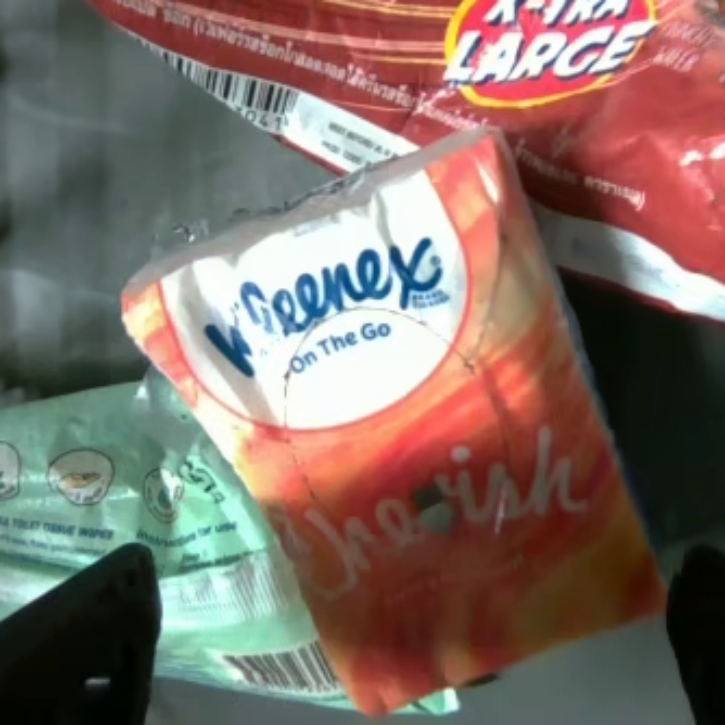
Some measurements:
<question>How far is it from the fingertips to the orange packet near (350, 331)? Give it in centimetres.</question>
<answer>3.7 cm</answer>
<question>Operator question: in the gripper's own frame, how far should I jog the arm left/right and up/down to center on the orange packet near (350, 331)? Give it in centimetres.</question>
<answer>left 0.6 cm; up 3.6 cm</answer>
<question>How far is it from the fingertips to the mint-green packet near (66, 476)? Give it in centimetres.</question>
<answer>7.8 cm</answer>
